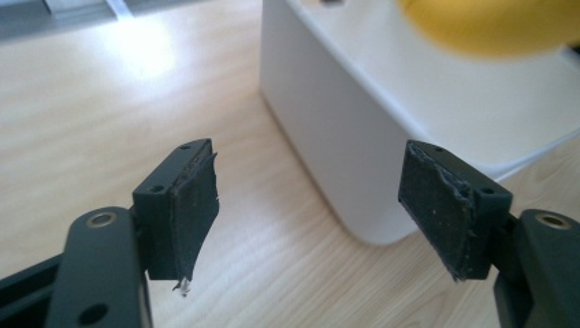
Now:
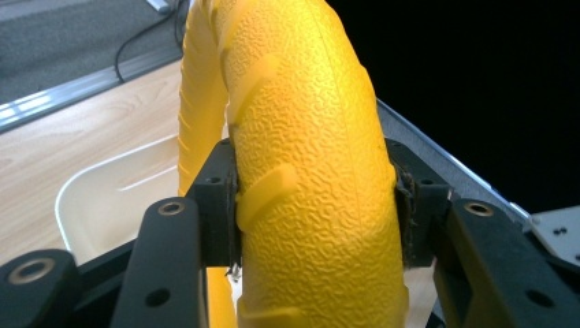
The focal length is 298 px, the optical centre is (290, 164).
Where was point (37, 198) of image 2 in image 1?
[204, 47]
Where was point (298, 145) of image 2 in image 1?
out of view
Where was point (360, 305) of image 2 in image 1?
out of view
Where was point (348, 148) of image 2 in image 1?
out of view
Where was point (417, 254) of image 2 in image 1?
on the gripper
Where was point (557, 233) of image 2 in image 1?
out of view
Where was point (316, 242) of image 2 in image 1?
out of view
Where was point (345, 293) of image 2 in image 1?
out of view
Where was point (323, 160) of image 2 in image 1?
out of view
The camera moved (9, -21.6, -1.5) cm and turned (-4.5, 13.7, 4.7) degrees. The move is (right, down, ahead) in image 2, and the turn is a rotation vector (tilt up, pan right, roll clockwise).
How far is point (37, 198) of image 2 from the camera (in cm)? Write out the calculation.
Same point in image 1: (204, 47)
Lens distortion: small
Without the rotation = (204, 47) rotated by (4.5, -13.7, -4.7) degrees = (102, 16)
Disparity in y = 16 − 198 = -182 px
Pixels from centre = 16 − 164 = -148 px
Depth = (focal length × move down − pixels from centre × move ahead) ÷ disparity = (298 × (-21.6) − (-148) × (-1.5)) ÷ (-182) = (-6436.8 − 222) ÷ (-182) = -6658.8 ÷ (-182) = 36.6 cm
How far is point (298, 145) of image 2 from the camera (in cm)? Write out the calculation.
Same point in image 1: out of view, so can't triangulate
Depth ≈ 6.9 cm
